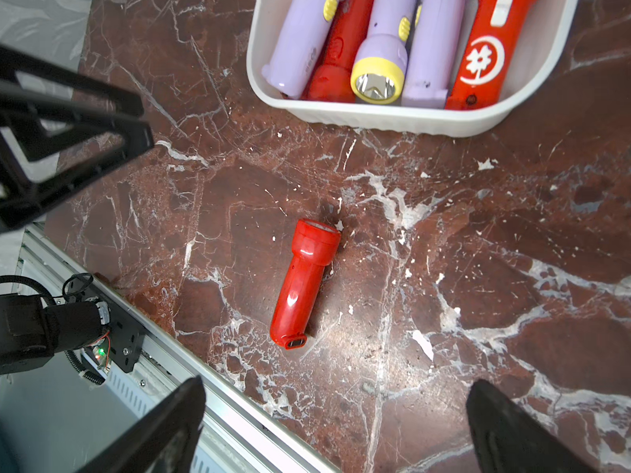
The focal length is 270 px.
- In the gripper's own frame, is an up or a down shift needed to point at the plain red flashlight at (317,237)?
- down
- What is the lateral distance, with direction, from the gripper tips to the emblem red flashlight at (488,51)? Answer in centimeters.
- right by 11.4 cm
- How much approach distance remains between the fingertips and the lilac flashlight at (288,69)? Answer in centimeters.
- 20.9 cm
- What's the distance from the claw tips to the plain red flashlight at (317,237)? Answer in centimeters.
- 15.8 cm
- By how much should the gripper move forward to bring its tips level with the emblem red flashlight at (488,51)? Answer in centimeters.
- 17.5 cm
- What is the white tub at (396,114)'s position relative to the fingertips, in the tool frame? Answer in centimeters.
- right by 4.4 cm / up by 7.7 cm / forward by 15.0 cm
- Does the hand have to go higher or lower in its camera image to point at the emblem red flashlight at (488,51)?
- up
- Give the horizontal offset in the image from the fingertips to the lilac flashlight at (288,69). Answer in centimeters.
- left by 4.2 cm
